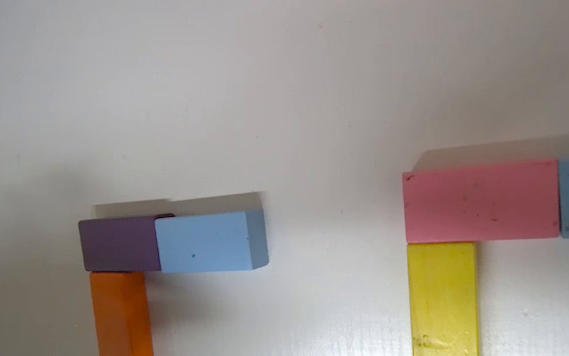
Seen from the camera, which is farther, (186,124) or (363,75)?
(186,124)

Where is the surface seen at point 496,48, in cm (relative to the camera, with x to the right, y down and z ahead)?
(9.0, -5.1, 15.9)

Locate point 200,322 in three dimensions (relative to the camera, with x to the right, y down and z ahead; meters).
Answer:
(-0.047, 0.080, 0.230)

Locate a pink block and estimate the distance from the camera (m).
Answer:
(480,200), 0.145 m

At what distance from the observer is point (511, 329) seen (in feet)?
0.49

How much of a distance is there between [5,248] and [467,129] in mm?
319

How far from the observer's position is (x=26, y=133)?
0.984ft

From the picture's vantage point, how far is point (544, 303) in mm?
143

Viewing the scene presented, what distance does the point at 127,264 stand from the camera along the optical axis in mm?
237

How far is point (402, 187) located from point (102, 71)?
0.646 ft

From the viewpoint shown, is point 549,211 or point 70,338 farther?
point 70,338

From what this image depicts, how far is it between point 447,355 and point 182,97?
0.19 metres

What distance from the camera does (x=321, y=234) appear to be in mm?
194

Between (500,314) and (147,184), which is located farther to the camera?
(147,184)

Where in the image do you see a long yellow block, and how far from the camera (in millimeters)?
(445, 347), 149 millimeters

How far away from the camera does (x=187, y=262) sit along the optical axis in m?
0.22

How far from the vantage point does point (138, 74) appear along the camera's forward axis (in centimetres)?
25.4

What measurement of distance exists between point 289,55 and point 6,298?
266mm

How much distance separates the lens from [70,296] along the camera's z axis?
28.1 cm
